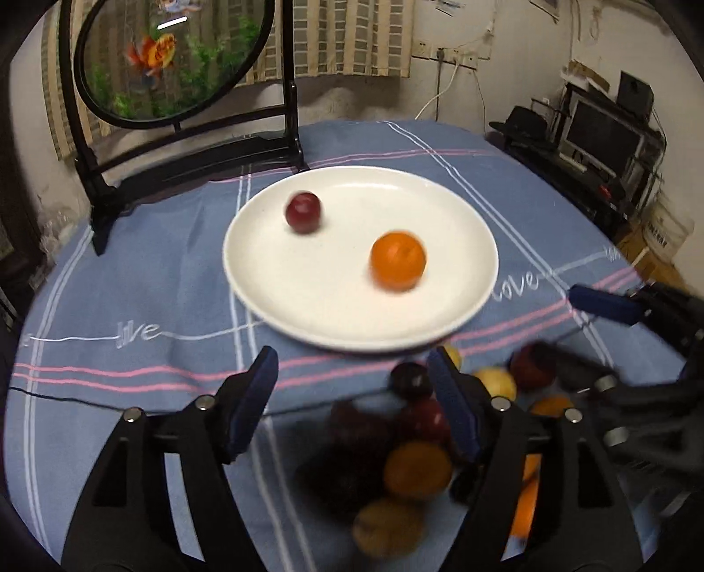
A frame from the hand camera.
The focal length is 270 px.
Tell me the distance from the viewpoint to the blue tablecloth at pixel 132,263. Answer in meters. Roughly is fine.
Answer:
About 0.25 m
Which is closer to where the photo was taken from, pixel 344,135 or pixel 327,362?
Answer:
Pixel 327,362
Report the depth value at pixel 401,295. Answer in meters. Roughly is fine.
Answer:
About 0.22 m
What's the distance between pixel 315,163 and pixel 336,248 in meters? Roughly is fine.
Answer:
About 0.20 m
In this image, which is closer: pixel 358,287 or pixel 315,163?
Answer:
Pixel 358,287
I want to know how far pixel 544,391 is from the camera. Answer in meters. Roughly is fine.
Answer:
About 0.16 m
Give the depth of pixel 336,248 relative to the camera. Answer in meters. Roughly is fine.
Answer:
About 0.26 m
